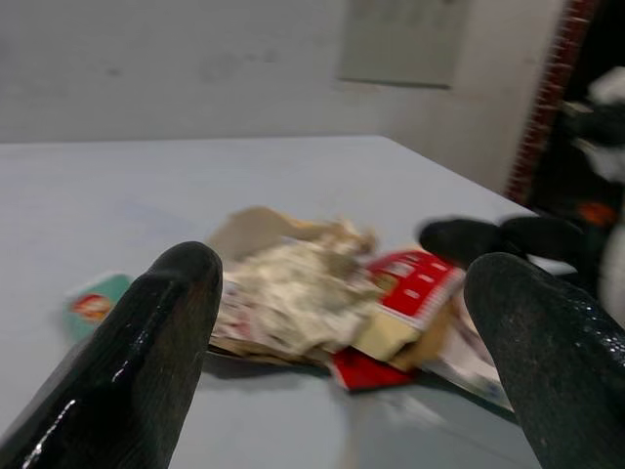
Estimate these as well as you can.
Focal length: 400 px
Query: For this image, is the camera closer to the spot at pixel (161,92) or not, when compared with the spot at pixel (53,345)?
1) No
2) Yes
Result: 1)
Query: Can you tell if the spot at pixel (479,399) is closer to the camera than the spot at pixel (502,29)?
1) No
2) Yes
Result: 2)
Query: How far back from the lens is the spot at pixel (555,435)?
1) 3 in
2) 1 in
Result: 1)
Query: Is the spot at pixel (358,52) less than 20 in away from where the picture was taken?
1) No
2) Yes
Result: 1)
